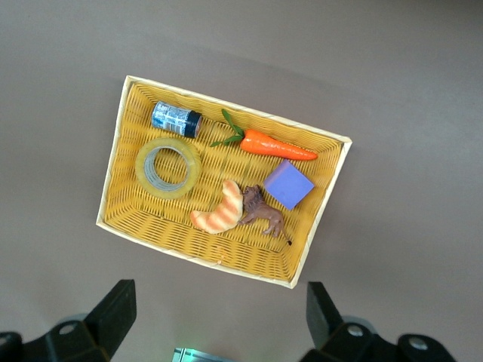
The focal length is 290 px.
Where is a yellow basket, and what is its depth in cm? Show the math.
Position in the image: (155, 222)
Edge pixels: (111, 153), (321, 214)
Size in pixels = sqrt((321 - 111)^2 + (214 - 153)^2) = 219 px
Actual size ≈ 37.8 cm
Distance = focal length * actual size / size in pixels = 290 * 37.8 / 219 = 50.1 cm
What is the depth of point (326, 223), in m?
0.58
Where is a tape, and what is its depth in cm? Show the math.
Position in the image: (149, 180)
Edge pixels: (135, 168), (200, 168)
Size in pixels = 200 - 135 = 65 px
Actual size ≈ 11.4 cm
Distance = focal length * actual size / size in pixels = 290 * 11.4 / 65 = 50.9 cm
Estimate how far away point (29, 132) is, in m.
0.57
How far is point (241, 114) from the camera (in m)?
0.48
